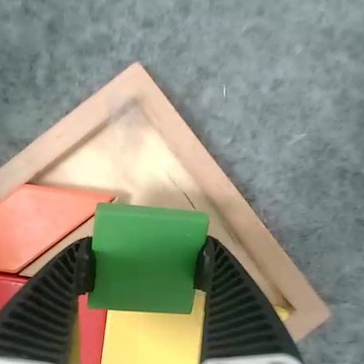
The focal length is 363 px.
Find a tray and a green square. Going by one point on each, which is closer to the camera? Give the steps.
Tray: pixel (216, 192), depth ≈ 15.7 cm
Green square: pixel (149, 257), depth ≈ 11.8 cm
Comparison: 11.8 < 15.7
Closer: green square
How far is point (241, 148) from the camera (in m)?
0.164
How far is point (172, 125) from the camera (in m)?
0.155
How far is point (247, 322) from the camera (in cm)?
8.9
